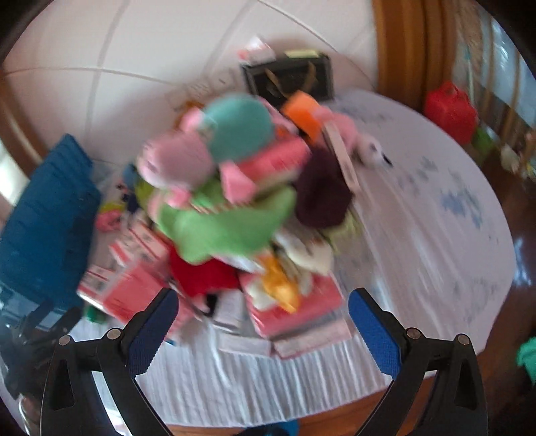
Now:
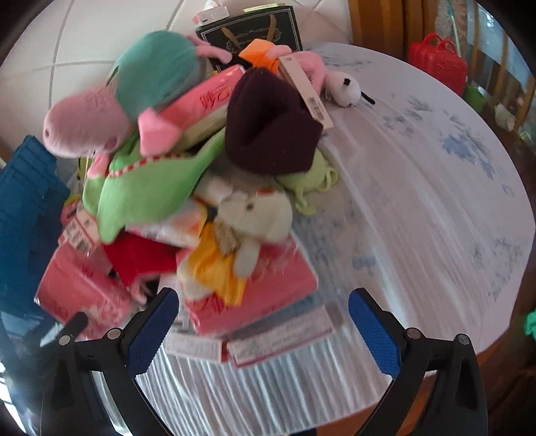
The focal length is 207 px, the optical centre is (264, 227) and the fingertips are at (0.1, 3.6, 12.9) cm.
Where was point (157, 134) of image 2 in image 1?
[240, 186]
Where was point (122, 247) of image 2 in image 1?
[202, 268]
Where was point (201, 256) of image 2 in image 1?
[270, 280]
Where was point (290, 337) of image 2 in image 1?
[321, 338]
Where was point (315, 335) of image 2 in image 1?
[337, 337]
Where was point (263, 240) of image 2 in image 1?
[315, 273]
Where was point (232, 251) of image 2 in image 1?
[296, 279]
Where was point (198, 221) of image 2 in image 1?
[268, 256]
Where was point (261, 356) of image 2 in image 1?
[300, 351]
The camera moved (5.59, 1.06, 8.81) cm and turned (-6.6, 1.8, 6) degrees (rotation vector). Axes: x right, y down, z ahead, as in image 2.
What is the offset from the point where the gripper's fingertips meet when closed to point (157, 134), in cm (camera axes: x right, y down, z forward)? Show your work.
In image 1: (240, 186)
Lens distortion: too large to triangulate
Depth ≈ 16.5 cm
Right of the camera ≈ -10.3 cm
Down from the camera ≈ -8.9 cm
From the fingertips = (right, down, depth) - fingertips = (-10.3, -8.9, 16.5) - (0.1, 3.6, 12.9) = (-10.4, -12.5, 3.6) cm
Between the fingers? no
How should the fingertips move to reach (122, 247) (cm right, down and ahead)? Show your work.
In image 1: (202, 268)
Lens distortion: too large to triangulate
Depth ≈ 18.0 cm
Right of the camera ≈ -14.9 cm
Down from the camera ≈ 2.1 cm
From the fingertips = (right, down, depth) - fingertips = (-14.9, 2.1, 18.0) - (0.1, 3.6, 12.9) = (-15.0, -1.5, 5.1) cm
Between the fingers? no
